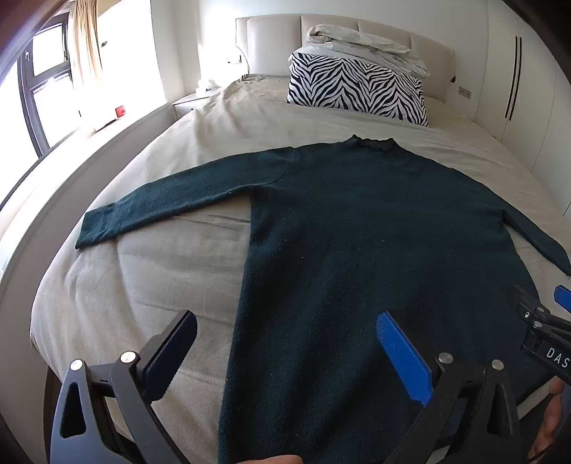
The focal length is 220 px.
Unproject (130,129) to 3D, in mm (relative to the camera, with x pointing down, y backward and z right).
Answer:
(-745, -989, -986)

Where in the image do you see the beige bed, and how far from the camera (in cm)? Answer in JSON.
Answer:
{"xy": [161, 268], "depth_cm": 23.0}

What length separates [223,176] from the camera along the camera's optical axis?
1.113 ft

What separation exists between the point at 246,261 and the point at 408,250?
19.6 cm

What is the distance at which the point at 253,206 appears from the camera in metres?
0.291

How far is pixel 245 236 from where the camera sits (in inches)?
10.32

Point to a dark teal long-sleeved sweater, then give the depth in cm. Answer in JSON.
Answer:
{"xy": [357, 232], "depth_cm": 26.2}

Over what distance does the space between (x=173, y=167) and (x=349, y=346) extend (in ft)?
1.400

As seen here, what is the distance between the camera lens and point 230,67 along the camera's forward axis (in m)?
1.403

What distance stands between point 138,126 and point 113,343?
149.5cm

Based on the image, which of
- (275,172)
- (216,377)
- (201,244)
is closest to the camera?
(216,377)

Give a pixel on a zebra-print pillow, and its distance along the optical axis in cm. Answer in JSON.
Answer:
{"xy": [357, 89], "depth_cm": 64.5}

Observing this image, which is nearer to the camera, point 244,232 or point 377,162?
point 244,232

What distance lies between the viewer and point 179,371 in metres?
0.159

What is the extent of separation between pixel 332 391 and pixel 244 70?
2.007m

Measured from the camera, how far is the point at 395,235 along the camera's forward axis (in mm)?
259

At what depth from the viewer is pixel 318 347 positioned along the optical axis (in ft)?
0.572

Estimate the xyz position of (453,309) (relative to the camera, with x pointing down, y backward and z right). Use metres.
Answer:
(0.071, -0.184, 0.186)

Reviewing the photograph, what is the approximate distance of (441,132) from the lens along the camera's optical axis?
593 millimetres

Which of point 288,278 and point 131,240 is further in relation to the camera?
point 131,240
